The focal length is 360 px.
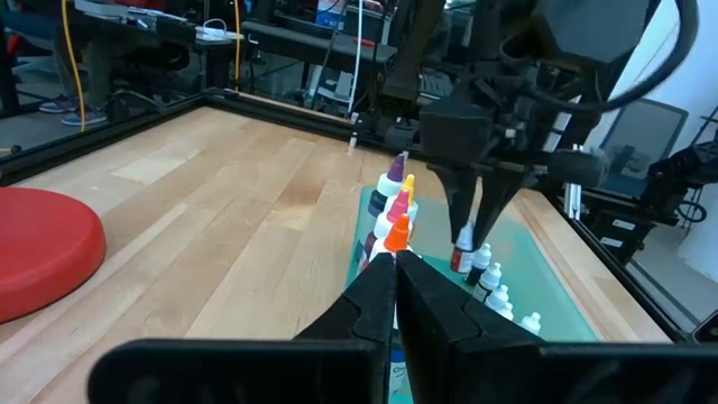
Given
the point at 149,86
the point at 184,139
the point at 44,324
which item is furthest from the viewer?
the point at 149,86

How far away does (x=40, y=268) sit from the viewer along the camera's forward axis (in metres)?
0.25

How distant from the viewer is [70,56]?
170.0cm

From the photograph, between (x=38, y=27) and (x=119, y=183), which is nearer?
(x=119, y=183)

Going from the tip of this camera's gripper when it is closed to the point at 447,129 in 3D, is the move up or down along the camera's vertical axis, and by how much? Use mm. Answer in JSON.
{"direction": "up", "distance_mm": 74}

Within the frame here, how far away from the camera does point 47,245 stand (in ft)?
0.87

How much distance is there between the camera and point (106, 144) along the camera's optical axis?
49.1 cm

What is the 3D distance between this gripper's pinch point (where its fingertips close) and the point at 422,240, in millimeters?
331

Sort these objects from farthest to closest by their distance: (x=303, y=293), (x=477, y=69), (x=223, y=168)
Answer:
(x=223, y=168)
(x=303, y=293)
(x=477, y=69)

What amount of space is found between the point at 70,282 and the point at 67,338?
0.149ft

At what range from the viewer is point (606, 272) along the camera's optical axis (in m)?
0.52

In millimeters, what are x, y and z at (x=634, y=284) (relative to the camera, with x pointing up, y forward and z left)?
(-107, 491, -372)

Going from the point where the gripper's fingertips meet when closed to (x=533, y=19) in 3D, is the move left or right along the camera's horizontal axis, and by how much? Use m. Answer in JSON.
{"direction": "right", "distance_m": 0.097}

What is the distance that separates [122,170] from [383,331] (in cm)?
49.1

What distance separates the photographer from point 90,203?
37.0 centimetres

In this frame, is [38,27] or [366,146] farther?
[38,27]

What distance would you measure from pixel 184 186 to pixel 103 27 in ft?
5.79

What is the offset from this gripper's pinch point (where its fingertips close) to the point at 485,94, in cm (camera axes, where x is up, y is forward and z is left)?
(10.7, 17.6, -8.7)

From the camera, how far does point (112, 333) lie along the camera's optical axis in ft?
0.81

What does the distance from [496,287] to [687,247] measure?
104.93 inches

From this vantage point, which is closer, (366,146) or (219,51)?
(366,146)

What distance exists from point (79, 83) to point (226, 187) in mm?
1905

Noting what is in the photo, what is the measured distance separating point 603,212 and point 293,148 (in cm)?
66.3

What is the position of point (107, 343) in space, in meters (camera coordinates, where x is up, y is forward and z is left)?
(-0.092, 0.239, 0.170)

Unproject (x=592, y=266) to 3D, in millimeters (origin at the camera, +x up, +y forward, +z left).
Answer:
(-88, 522, -334)

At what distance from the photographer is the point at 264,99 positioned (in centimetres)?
83.9

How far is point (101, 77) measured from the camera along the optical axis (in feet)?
6.01
